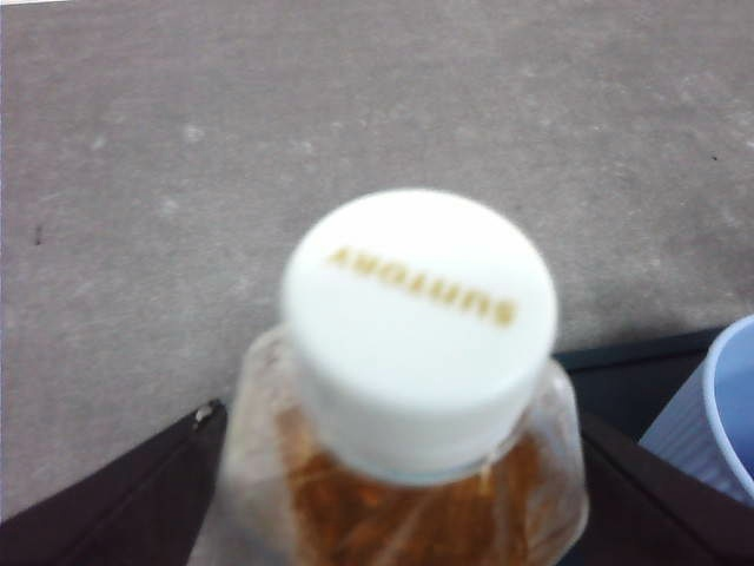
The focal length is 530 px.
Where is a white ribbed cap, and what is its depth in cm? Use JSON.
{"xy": [420, 309], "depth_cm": 6.0}
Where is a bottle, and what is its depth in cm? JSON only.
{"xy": [404, 427], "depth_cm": 5.8}
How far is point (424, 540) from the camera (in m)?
0.083
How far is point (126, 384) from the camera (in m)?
0.274
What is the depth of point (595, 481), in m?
0.096
